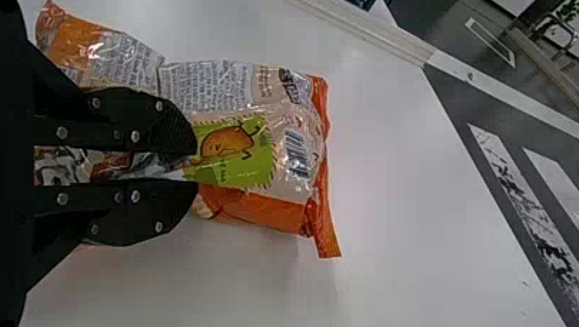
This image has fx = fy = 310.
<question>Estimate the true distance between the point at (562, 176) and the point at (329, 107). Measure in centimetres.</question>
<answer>around 351.1 cm</answer>
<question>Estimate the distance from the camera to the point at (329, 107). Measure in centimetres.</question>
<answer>around 38.8 cm</answer>
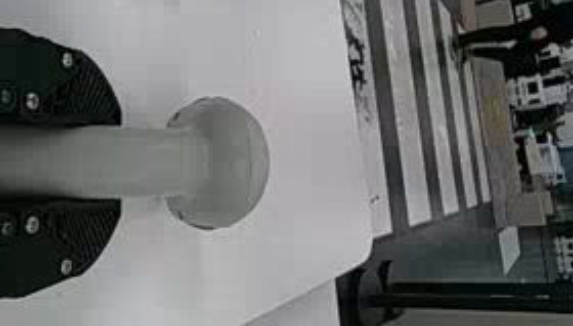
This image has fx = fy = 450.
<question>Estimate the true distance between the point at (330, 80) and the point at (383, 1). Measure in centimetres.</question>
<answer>around 298.5 cm</answer>
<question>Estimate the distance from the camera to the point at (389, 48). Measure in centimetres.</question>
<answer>around 317.2 cm</answer>
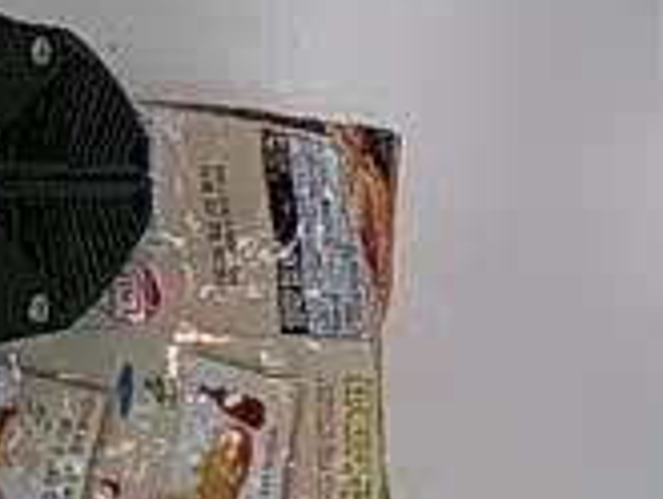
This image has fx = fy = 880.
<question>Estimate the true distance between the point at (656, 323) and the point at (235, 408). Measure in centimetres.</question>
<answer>around 28.0 cm</answer>
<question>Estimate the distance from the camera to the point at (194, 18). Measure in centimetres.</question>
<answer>around 30.0 cm</answer>
